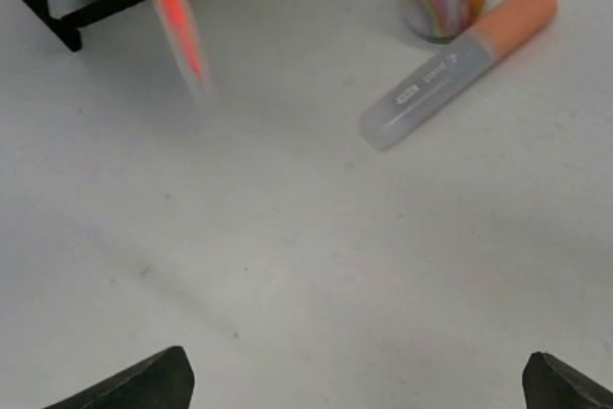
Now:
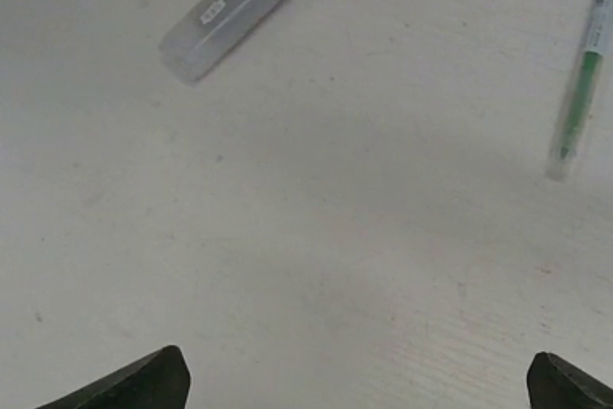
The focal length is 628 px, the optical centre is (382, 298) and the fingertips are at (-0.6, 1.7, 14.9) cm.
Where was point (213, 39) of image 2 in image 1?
[405, 116]
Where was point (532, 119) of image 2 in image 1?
out of view
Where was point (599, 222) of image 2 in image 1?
out of view
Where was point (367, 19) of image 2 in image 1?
[538, 108]
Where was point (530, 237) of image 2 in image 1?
out of view
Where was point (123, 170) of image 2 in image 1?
[318, 218]
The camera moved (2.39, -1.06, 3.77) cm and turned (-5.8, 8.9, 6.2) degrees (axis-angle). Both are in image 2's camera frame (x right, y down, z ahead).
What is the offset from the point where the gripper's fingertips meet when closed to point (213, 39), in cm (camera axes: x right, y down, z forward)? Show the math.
Match in image 1: (405, 116)
Lens distortion: small
Without the rotation = (405, 116) rotated by (5.8, -8.9, -6.2) degrees = (282, 47)
Parallax in x = 282 − 213 = 69 px
Pixels from centre = 282 − 382 = -100 px
Depth = (focal length × move right − pixels from centre × move ahead) / parallax = (628 × 2.39 − (-100) × 3.77) / 69 = (1500.92 − (-377)) / 69 = 1877.92 / 69 = 27.2 cm
Right of the camera = (x − centre x) × depth / focal length = (213 − 382) × 27.2 / 628 = -7.3 cm
Down from the camera = (y − centre y) × depth / focal length = (39 − 298) × 27.2 / 628 = -11.2 cm
From the fingertips = (right, down, depth) − fingertips = (-7.3, -11.2, 27.2) − (-0.6, 1.7, 14.9) = (-6.7, -12.9, 12.3) cm
Is that point where the fingertips would close? no
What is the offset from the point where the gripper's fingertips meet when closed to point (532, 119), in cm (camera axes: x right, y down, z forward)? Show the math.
Match in image 1: out of view, so can't triangulate
Depth ≈ 25.6 cm
Right of the camera = (x − centre x) × depth / focal length = (532 − 382) × 25.6 / 628 = 6.1 cm
Down from the camera = (y − centre y) × depth / focal length = (119 − 298) × 25.6 / 628 = -7.3 cm
From the fingertips = (right, down, depth) − fingertips = (6.1, -7.3, 25.6) − (-0.6, 1.7, 14.9) = (6.7, -9.0, 10.7) cm
Is that point where the fingertips would close? no
